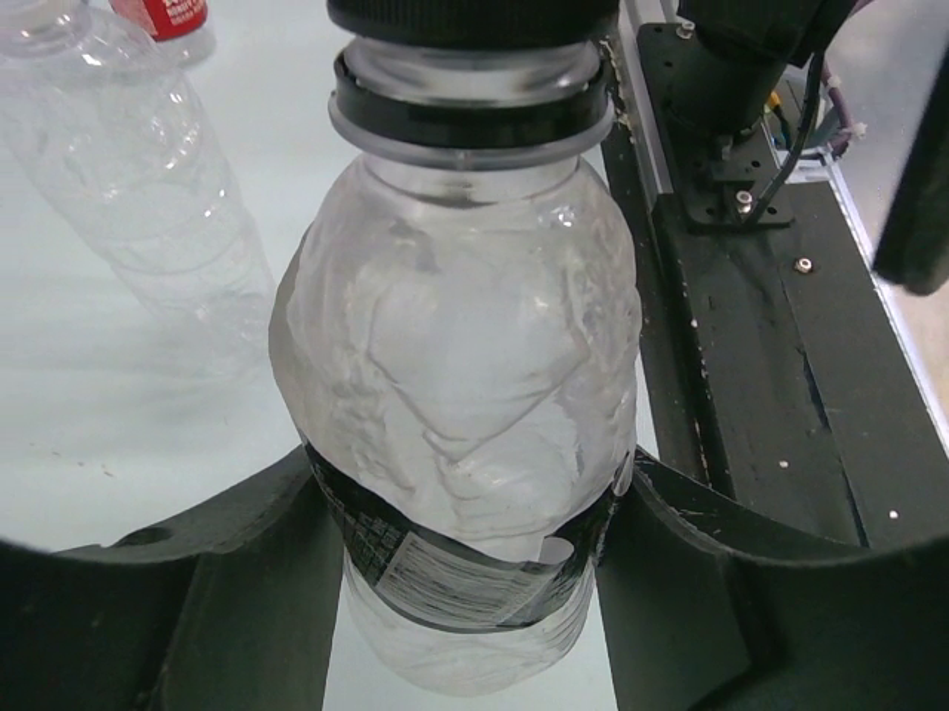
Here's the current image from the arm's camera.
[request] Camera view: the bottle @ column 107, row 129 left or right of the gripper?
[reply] From what I can see, left.
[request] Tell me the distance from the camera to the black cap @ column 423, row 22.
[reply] It's roughly 2.2 inches from the lens.
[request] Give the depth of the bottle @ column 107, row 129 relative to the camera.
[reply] 7.1 inches.
